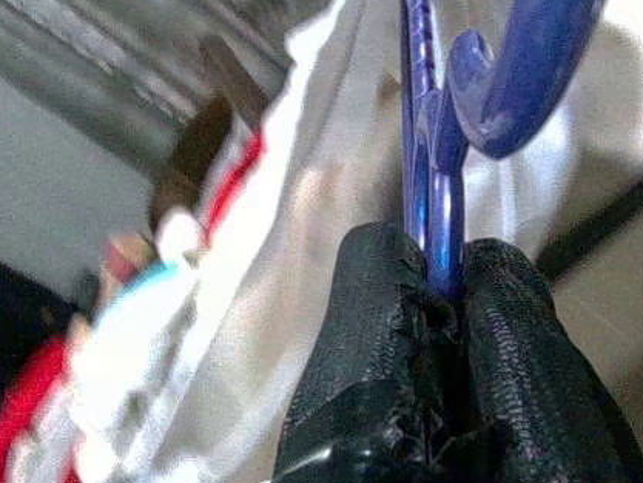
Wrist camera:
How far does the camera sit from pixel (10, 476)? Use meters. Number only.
0.978
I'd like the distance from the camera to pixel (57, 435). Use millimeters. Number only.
767
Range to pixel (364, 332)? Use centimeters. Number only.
6.6
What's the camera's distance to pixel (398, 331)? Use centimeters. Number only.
6.6
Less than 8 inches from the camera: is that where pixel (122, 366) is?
No
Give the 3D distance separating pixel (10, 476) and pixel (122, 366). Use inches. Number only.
28.6
